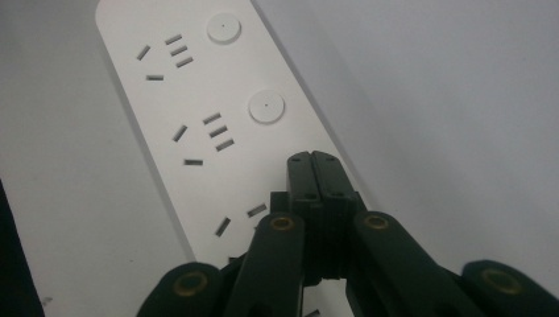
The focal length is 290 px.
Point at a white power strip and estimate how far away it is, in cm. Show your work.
Pixel: (226, 115)
Edges: (145, 141), (291, 74)
Size in pixels = sqrt((291 - 145)^2 + (141 - 74)^2) = 161 px
Real size: about 6.7 cm
Depth = focal length * real size / size in pixels = 290 * 6.7 / 161 = 12.1 cm
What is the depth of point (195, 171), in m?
0.114
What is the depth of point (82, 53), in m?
0.163
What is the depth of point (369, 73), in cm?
15.4
